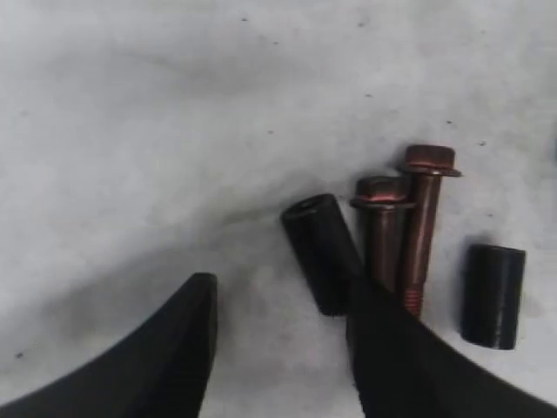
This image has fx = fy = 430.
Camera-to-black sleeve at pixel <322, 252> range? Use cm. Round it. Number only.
13
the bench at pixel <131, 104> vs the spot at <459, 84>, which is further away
spot at <459, 84>
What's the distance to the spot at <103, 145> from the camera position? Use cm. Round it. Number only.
12
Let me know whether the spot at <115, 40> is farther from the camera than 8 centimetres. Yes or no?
Yes
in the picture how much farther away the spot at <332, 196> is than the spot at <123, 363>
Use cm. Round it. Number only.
6
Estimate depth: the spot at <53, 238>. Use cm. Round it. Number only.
12
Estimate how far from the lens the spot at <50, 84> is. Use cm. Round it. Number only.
12
